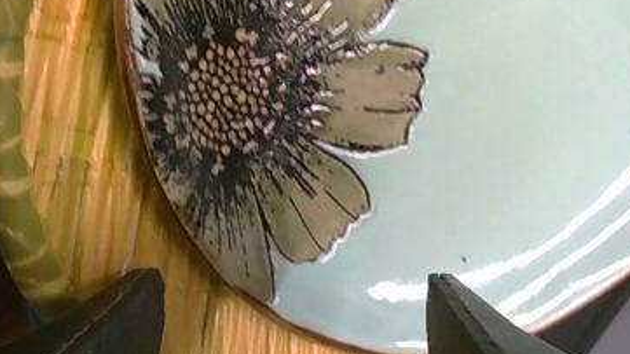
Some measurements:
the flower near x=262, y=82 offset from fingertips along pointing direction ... 1.5 inches
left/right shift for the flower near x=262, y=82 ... left: 0.3 inches
